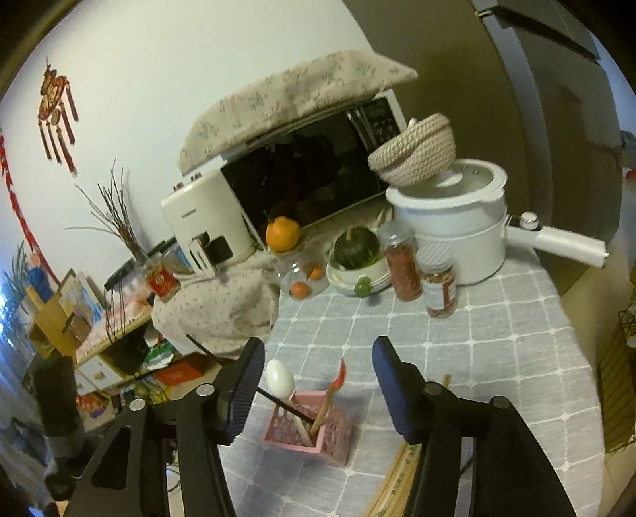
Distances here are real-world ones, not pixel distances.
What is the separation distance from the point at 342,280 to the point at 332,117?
14.88 inches

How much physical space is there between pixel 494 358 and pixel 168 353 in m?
0.995

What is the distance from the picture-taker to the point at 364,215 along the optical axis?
2.115 ft

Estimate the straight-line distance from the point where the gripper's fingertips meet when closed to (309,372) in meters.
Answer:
0.310

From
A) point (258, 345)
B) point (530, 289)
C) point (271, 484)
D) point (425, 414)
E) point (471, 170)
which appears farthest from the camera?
point (471, 170)

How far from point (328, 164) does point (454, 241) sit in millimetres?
347

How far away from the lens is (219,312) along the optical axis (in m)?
0.693

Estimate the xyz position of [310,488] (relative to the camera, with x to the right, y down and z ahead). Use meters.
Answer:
(-0.012, 0.280, 0.240)

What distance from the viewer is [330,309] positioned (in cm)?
52.0

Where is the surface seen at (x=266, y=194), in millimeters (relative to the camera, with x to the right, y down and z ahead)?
(-128, -205, 555)

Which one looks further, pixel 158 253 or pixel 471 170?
pixel 158 253

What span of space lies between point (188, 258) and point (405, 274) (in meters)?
0.633

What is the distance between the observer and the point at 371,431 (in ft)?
0.932

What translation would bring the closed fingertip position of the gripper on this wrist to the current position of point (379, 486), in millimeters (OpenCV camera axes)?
(72, 217, 85)

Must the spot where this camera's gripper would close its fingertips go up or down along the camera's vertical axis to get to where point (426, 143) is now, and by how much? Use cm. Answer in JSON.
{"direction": "up", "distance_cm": 24.8}

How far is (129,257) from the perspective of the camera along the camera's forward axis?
87.5cm

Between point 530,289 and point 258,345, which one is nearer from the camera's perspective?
point 258,345

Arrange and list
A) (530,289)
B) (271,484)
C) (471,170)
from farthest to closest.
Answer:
(471,170) > (530,289) > (271,484)

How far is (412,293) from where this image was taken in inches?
17.04

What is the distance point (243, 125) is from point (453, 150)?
1.405 feet

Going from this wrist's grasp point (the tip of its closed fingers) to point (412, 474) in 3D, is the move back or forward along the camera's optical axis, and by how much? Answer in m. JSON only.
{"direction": "forward", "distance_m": 0.077}

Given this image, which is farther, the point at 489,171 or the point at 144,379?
the point at 144,379

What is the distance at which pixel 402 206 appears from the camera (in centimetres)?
36.6

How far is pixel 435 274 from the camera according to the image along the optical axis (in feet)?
1.096

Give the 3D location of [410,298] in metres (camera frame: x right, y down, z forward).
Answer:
(0.171, 0.035, 0.439)

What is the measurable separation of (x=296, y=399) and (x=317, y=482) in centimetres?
13.0

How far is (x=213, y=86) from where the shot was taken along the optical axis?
1.986 feet
